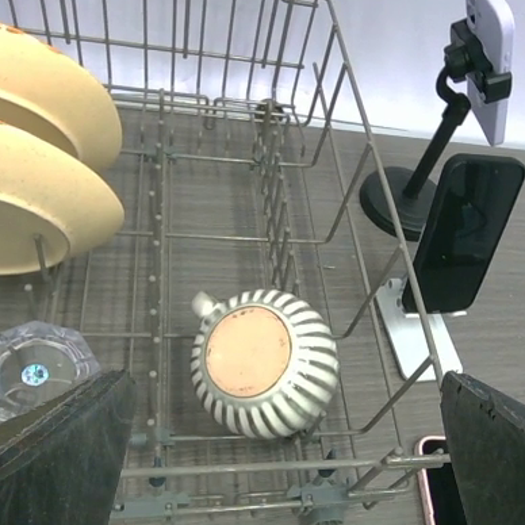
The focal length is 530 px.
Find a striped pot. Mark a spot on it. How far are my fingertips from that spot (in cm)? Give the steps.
Where the fingertips would meet: at (286, 383), depth: about 14.9 cm
Striped pot: at (265, 366), depth: about 32.7 cm
Ahead = object depth - fingertip depth = 32.7 - 14.9 = 17.8 cm
Right of the fingertips: about -1.7 cm
Down from the fingertips: about 1.1 cm
Straight-line distance = sqrt(ahead^2 + right^2 + down^2) = sqrt(17.8^2 + (-1.7)^2 + 1.1^2) = 17.9 cm
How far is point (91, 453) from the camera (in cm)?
11.7
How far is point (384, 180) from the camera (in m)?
0.40
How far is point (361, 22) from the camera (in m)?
0.62
